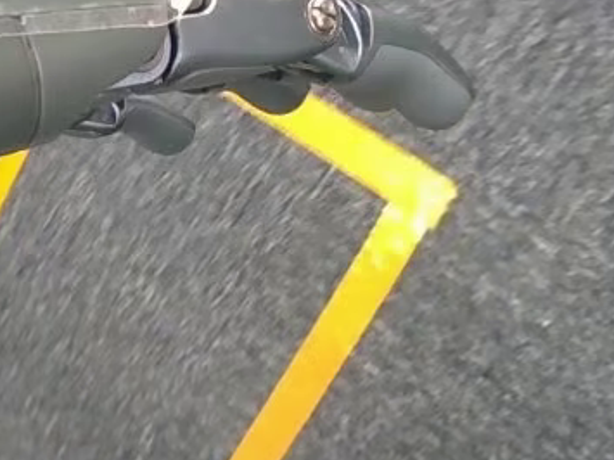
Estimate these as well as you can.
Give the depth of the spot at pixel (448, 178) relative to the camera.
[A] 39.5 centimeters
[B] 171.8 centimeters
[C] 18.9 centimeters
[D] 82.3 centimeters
A
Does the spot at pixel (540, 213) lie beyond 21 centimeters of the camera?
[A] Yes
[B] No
A
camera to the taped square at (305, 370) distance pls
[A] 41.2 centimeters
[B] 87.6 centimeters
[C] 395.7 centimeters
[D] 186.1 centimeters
A
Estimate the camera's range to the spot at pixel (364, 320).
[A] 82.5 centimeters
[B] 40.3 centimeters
B
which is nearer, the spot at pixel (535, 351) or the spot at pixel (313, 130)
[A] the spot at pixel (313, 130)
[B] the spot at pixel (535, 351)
B
